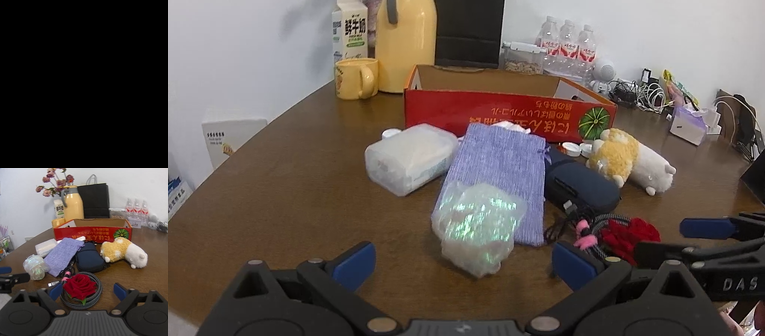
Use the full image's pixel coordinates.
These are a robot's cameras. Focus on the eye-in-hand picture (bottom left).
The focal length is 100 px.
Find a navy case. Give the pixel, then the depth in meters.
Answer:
(88, 257), 0.255 meters

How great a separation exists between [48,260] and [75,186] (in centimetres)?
55.8

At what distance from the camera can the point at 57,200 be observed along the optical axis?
0.700 meters

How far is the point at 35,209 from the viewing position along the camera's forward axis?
39.27 inches

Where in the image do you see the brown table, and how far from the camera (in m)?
(159, 271), 0.209 m

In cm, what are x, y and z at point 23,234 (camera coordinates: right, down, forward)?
(-95.2, -30.3, 127.4)

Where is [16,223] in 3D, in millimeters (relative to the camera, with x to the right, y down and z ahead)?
(-1079, -491, 1221)

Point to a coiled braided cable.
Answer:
[96, 298]

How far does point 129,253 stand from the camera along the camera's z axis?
240 millimetres

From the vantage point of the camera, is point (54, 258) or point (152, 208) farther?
point (152, 208)

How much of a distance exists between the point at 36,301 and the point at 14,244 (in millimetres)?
1949

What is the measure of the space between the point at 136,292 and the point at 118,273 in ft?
0.510

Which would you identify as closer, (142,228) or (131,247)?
(131,247)

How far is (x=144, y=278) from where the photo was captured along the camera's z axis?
199 mm

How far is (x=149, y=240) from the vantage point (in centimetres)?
40.2

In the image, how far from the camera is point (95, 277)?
200 millimetres

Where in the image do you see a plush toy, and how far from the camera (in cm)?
(123, 252), 25.0 cm

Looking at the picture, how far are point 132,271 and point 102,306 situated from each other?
129 mm

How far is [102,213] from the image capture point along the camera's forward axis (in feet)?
2.214

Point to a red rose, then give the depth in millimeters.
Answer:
(80, 287), 164 millimeters

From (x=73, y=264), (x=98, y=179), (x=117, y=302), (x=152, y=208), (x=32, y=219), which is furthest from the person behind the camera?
(x=32, y=219)

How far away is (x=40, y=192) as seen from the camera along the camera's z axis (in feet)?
2.853
